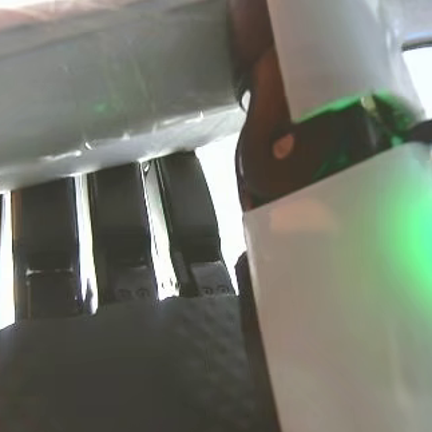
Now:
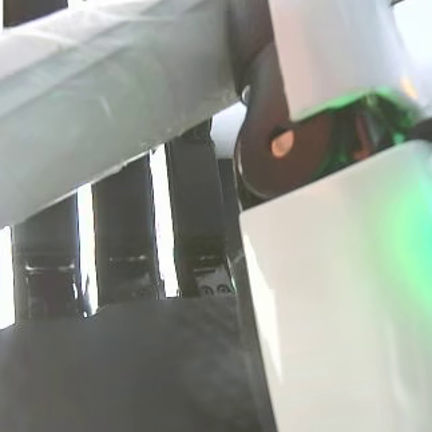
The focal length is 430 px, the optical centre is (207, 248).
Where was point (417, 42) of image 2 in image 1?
out of view
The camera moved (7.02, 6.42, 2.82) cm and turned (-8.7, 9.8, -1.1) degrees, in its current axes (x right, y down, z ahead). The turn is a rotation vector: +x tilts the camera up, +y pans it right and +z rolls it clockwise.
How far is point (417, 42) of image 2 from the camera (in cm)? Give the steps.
In image 1: out of view, so can't triangulate
Depth by eye ≈ 36.8 cm
